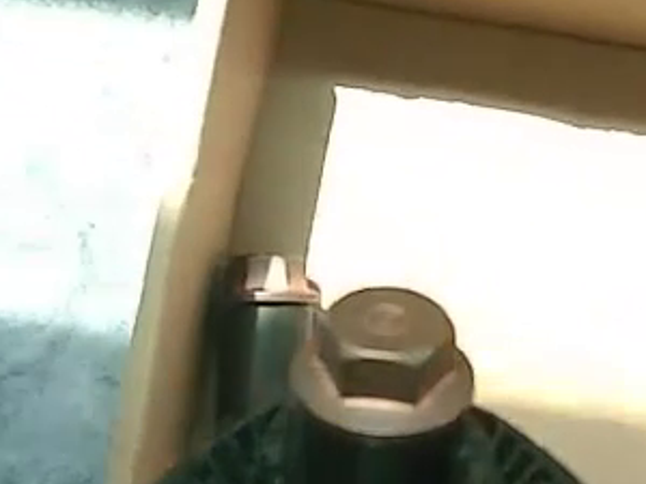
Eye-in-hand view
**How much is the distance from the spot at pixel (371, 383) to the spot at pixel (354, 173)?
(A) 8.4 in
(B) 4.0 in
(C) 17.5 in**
B

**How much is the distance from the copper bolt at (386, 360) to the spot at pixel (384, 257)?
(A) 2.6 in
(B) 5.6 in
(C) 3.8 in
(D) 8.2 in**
C

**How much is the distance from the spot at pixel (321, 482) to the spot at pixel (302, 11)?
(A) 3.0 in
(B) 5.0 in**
B

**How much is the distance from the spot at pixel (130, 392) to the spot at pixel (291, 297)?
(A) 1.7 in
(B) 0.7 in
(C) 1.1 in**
A

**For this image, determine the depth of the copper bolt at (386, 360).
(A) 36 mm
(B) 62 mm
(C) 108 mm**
C

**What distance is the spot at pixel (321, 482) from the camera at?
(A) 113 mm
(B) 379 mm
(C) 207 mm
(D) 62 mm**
A

